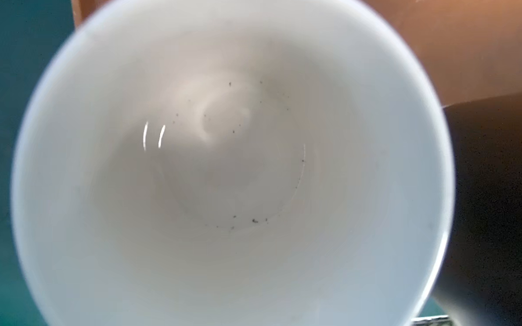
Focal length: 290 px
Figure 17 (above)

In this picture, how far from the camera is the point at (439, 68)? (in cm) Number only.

14.3

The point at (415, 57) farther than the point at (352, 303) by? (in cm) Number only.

6.9

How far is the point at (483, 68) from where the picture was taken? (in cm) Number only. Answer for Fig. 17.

14.6

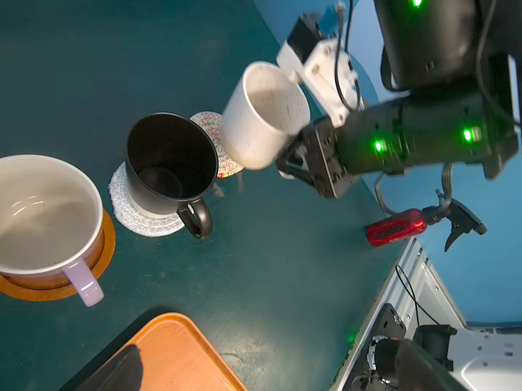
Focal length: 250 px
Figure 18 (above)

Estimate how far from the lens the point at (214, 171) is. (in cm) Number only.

27.1

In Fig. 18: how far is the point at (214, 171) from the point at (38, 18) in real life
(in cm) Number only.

29.4

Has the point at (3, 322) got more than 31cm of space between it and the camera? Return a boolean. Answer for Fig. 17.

False

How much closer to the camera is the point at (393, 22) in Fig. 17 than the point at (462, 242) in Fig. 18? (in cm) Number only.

40.6

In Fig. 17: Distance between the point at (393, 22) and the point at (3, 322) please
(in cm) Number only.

22.6

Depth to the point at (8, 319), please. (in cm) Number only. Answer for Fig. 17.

14.0

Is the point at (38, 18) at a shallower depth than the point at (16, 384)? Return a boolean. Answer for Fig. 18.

False

